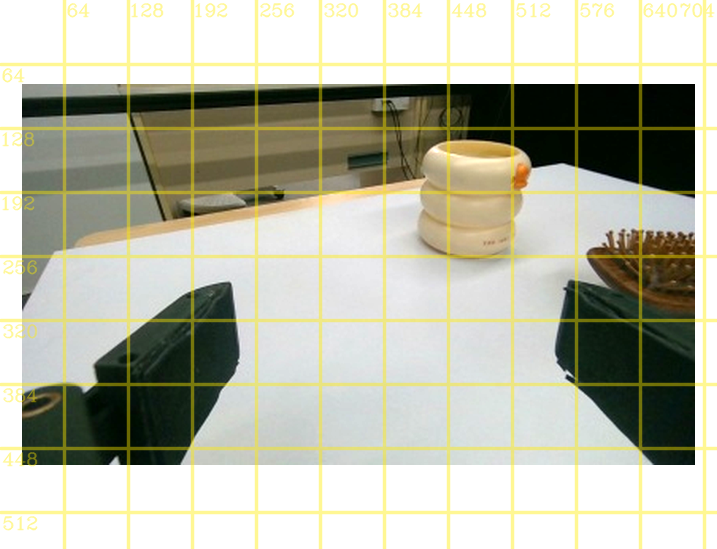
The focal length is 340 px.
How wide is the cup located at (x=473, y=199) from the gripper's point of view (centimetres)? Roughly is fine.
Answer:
9cm
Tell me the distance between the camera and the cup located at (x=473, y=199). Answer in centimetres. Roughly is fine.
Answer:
32cm
